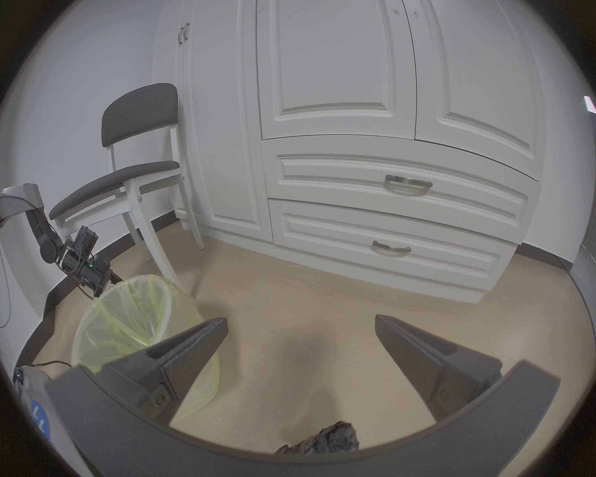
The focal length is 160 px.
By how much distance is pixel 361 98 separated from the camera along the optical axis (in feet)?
0.90

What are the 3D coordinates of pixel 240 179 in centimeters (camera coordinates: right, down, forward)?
(-20.3, -21.1, 53.2)

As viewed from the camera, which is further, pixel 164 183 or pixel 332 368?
pixel 164 183

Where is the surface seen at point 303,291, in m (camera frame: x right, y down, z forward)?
(0.019, 0.172, 0.514)

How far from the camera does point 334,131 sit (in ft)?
1.11

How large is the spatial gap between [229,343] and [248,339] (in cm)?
5.2

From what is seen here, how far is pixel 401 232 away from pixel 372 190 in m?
0.14

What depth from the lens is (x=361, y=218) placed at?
419mm

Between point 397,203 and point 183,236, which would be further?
point 183,236

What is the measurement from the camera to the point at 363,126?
0.30 m

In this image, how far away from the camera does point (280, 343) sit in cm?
36.3

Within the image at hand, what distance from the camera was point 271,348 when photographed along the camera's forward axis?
1.154 ft

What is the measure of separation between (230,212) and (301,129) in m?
0.44

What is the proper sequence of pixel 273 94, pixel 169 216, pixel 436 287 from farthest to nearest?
1. pixel 169 216
2. pixel 436 287
3. pixel 273 94

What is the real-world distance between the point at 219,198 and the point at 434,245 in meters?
0.78

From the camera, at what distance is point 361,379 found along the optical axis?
271 millimetres

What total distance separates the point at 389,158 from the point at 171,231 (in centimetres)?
127.3

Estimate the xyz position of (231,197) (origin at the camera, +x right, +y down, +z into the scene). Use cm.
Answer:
(-26.2, -16.5, 59.5)

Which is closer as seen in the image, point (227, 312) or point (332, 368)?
point (332, 368)

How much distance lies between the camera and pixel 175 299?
20.6 centimetres

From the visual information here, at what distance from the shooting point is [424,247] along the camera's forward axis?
1.213 ft

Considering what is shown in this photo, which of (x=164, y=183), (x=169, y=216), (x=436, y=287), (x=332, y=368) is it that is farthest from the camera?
(x=169, y=216)

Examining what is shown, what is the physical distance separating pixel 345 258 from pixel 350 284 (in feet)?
0.32
